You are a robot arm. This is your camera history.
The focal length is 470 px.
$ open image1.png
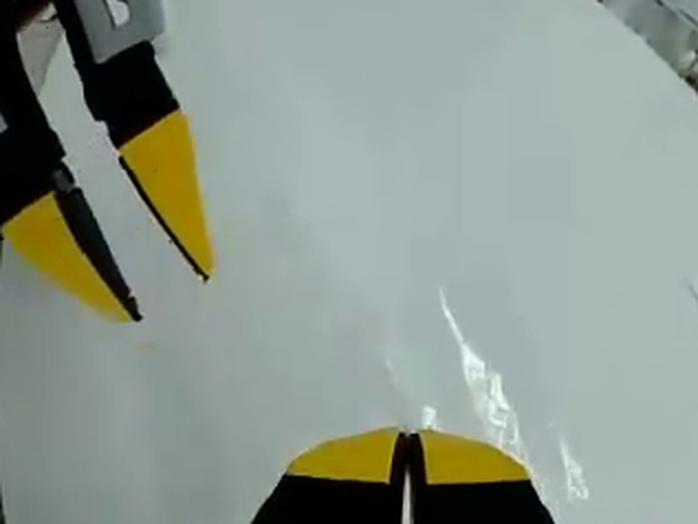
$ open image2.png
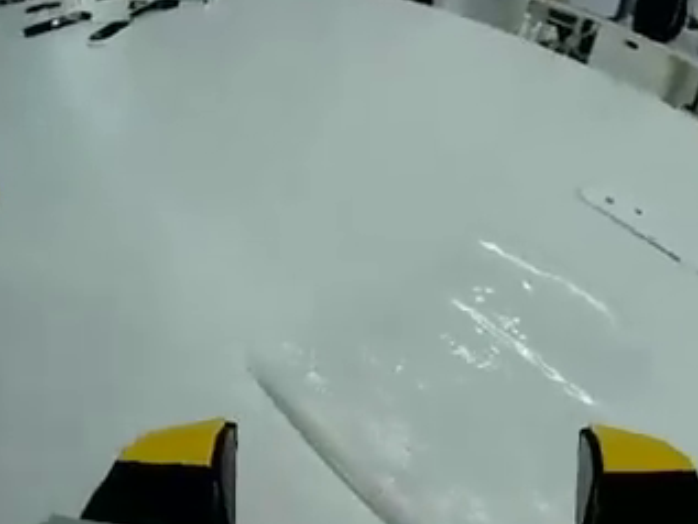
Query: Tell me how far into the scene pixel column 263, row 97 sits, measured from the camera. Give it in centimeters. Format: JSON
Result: {"result_cm": 54.2}
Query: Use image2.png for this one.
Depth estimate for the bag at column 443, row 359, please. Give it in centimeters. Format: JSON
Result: {"result_cm": 27.6}
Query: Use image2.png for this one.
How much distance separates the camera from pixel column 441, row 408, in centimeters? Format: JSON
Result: {"result_cm": 24.9}
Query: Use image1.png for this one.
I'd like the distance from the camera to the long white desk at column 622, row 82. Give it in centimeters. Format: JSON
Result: {"result_cm": 67.7}
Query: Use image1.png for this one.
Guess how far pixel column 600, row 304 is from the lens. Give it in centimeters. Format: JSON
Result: {"result_cm": 34.5}
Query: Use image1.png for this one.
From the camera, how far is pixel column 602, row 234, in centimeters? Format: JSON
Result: {"result_cm": 39.8}
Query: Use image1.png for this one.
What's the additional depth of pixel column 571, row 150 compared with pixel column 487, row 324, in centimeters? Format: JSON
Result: {"result_cm": 16.4}
